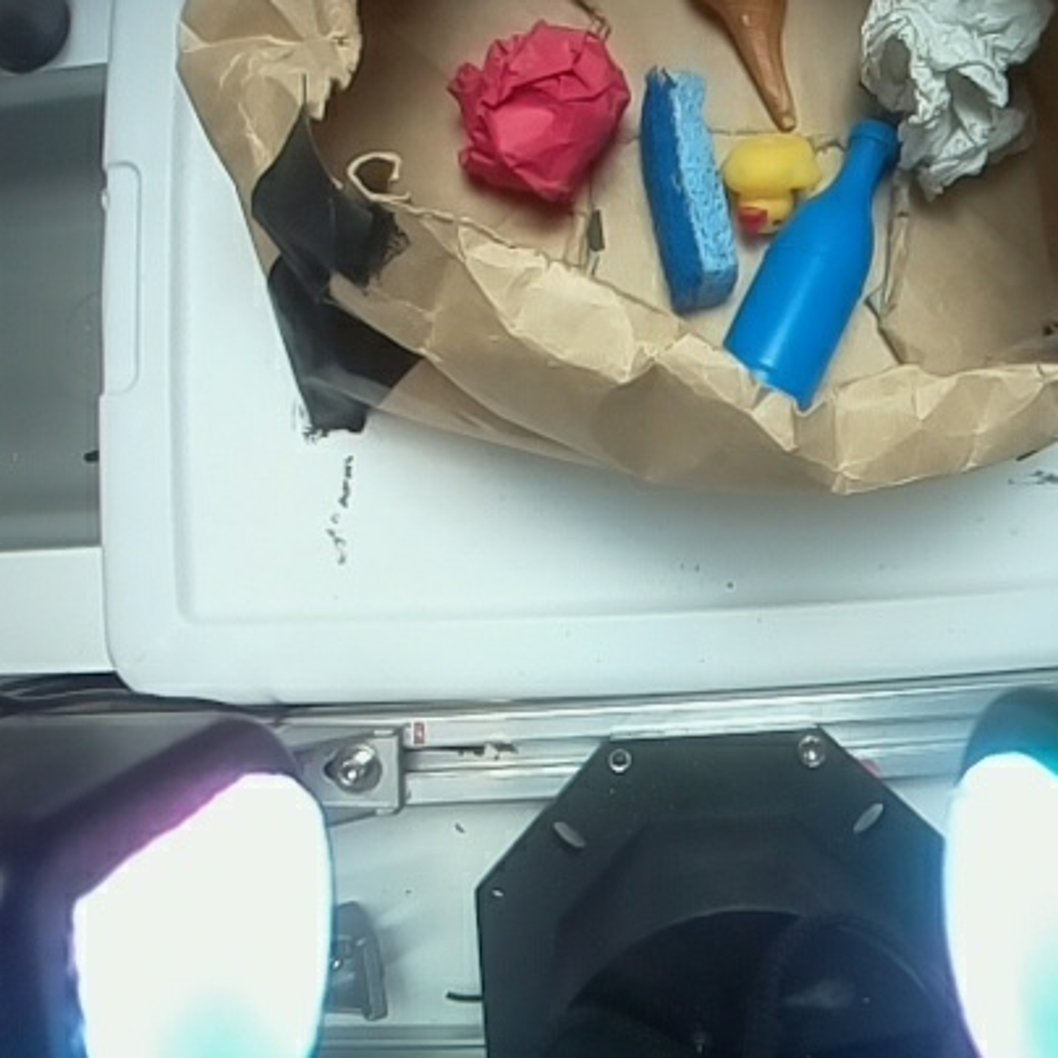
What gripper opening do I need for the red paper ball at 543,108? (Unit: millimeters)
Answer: I'd say 54 millimeters.
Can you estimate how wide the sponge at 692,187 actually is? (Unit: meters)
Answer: Looks like 0.024 meters.
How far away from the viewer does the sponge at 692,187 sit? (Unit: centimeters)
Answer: The depth is 26.9 centimeters.
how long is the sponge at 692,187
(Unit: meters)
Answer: 0.077 meters.
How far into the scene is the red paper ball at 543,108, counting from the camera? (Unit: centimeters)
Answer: 25.3 centimeters or so.
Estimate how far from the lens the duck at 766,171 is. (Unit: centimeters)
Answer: Somewhere near 27.5 centimeters.
